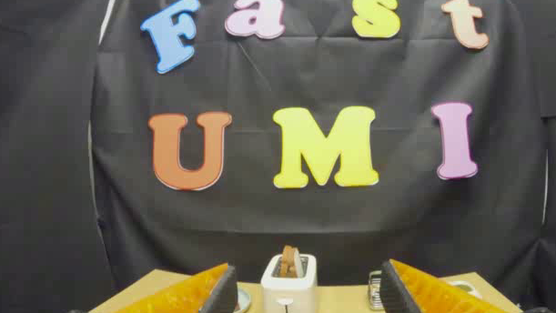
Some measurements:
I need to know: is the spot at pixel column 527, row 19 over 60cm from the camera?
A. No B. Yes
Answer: B
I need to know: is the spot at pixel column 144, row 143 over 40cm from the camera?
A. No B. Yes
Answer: B
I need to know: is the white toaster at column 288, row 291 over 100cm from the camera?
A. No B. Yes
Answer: A
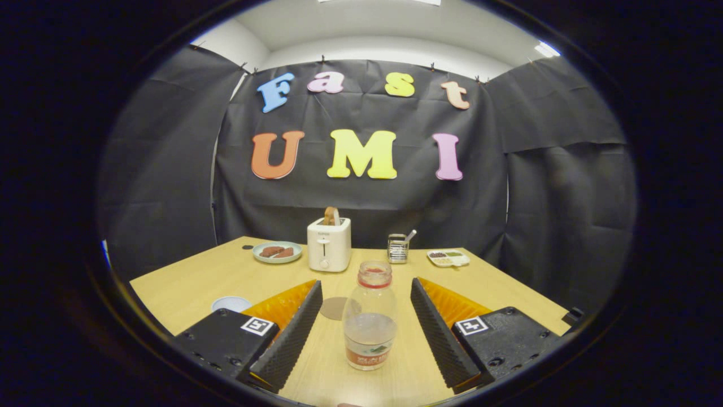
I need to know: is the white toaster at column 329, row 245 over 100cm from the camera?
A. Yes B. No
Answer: B
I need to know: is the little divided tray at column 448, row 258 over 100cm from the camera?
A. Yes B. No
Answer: B
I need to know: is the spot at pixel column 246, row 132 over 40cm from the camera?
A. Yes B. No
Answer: A
